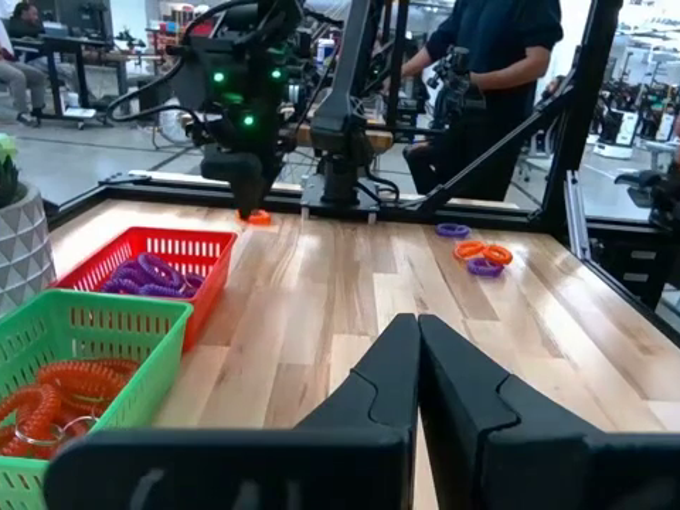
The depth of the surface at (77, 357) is 37.1 cm.
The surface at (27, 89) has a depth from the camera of 395.9 cm.
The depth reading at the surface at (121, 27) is 397.8 cm.
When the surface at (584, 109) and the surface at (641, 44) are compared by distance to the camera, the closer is the surface at (584, 109).
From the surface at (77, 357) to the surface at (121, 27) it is 441.0 cm.
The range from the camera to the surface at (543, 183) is 84.1 cm.
